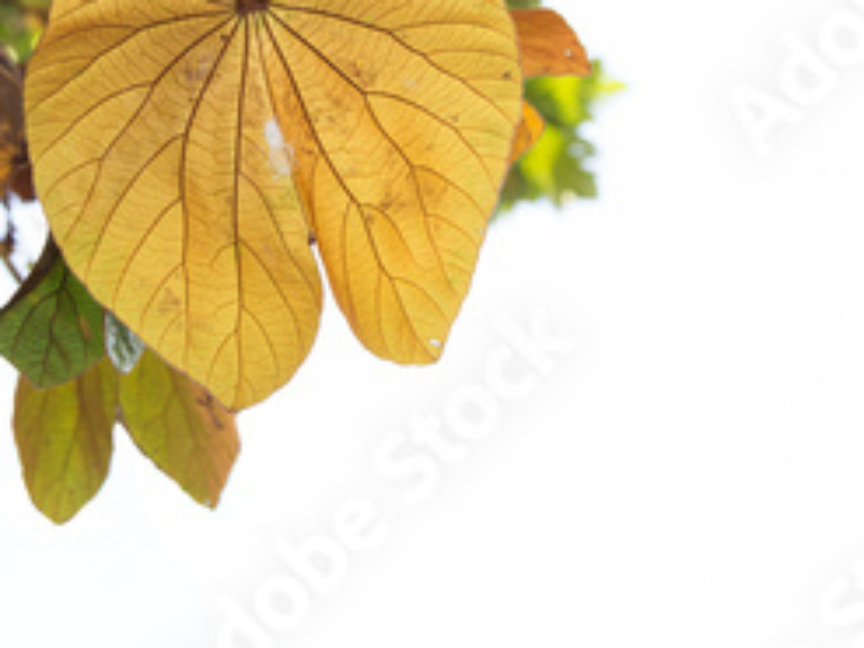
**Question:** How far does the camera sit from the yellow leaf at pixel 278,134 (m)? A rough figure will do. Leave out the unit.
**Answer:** 0.37

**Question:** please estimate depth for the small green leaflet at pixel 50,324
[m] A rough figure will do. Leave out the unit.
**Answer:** 0.39

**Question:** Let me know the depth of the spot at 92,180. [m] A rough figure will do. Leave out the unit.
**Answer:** 0.35

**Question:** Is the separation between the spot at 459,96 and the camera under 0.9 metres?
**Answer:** Yes.

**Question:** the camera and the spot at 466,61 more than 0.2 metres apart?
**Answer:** Yes.

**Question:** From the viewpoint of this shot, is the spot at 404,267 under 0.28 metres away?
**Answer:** No.

